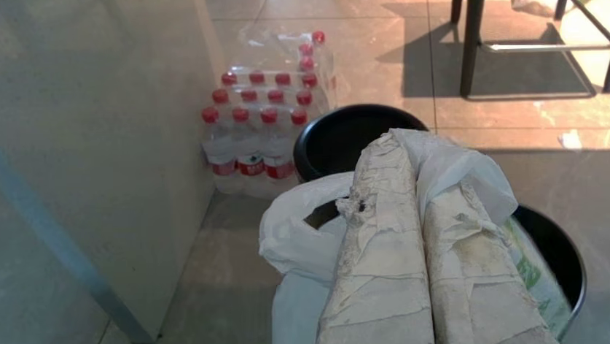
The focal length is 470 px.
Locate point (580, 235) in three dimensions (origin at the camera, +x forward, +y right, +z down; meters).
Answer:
(0.885, 0.554, 0.128)

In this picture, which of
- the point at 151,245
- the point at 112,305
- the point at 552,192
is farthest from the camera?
the point at 552,192

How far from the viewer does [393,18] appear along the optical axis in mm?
1628

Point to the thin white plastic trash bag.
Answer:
(297, 240)

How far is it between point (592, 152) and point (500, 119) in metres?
0.24

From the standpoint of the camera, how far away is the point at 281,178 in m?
1.03

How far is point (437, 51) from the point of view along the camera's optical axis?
1.44m

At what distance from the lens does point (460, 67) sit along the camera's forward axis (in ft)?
4.49

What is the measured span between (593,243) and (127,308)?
0.85 metres

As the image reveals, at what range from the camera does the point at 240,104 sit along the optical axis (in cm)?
100.9

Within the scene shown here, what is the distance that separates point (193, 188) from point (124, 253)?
256 millimetres

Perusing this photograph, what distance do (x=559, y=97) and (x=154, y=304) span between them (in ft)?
3.60

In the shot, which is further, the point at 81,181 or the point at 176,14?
the point at 176,14

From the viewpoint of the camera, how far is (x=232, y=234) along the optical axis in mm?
1023

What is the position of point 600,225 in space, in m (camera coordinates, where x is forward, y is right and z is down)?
(0.893, 0.606, 0.109)

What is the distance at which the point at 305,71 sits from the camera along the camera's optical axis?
3.520 ft

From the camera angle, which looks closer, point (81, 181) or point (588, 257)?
point (81, 181)

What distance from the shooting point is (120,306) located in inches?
30.67
